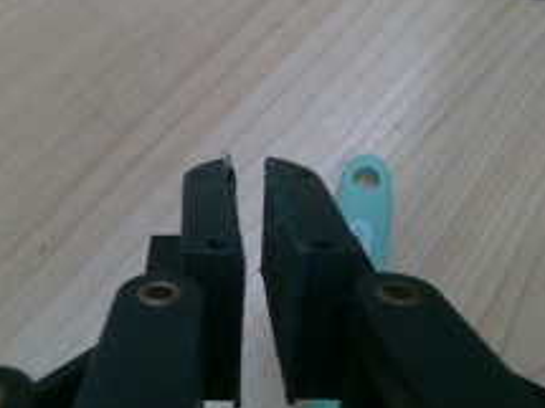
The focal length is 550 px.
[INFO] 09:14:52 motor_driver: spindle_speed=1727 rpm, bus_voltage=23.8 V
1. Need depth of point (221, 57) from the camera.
~19.4cm
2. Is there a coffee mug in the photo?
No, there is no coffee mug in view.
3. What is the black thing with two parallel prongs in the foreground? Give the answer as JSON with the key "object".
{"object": "gripper"}
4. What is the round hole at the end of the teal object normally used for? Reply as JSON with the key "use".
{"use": "hanging it up"}
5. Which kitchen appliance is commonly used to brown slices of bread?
A toaster
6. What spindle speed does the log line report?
1727 rpm
